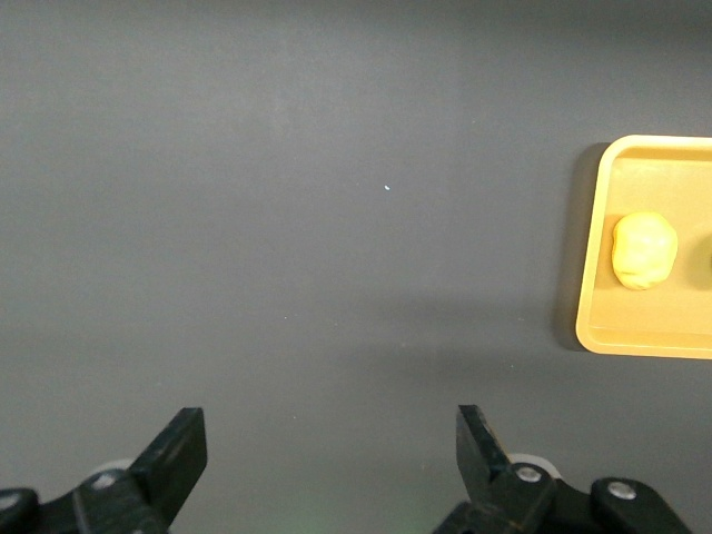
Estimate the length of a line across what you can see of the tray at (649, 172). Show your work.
Actual size ~ 26.5 cm
Edges: (644, 136), (644, 354)
Apparent size = 354 - 136 = 218 px
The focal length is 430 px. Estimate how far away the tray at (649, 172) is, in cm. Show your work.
Distance = focal length * actual size / apparent size = 430 * 26.5 / 218 = 52.3 cm
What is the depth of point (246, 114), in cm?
52.5
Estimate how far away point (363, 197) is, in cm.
54.0
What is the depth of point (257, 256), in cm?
56.1
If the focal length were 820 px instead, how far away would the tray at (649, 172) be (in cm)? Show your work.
Distance = focal length * actual size / apparent size = 820 * 26.5 / 218 = 99.7 cm
